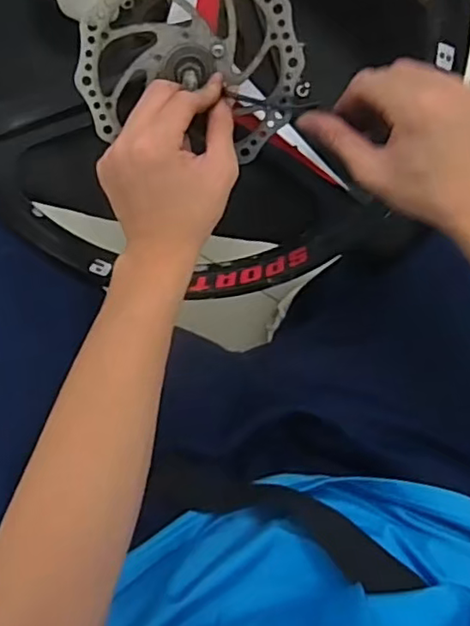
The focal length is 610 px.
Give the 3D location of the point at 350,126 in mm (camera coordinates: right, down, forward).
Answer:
(76, -126, 402)

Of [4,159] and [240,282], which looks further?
[240,282]

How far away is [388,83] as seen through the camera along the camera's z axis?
0.363 meters

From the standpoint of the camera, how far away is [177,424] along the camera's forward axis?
0.508 meters

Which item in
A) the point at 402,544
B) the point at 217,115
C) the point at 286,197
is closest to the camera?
the point at 217,115

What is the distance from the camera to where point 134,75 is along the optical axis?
1.312 ft

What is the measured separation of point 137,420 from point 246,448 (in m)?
0.145

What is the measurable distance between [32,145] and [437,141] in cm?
31.3

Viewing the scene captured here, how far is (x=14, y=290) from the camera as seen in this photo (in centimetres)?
50.1

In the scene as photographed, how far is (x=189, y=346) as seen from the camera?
1.830 feet

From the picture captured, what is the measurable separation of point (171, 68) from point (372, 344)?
11.18 inches

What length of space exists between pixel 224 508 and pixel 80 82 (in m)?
0.335

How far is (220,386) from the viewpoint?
530 mm

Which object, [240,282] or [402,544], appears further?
[240,282]

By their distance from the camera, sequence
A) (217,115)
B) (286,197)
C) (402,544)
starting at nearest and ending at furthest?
1. (217,115)
2. (402,544)
3. (286,197)

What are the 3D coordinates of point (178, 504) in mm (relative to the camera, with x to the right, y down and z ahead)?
(-45, 142, 481)

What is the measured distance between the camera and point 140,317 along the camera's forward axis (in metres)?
0.382

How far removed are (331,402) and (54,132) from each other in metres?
0.316

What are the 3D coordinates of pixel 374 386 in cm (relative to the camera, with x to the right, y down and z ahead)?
(11.1, 5.6, 51.7)

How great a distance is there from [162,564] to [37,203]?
0.297 m

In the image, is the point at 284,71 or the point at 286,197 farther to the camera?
the point at 286,197

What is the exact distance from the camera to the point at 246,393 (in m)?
0.525
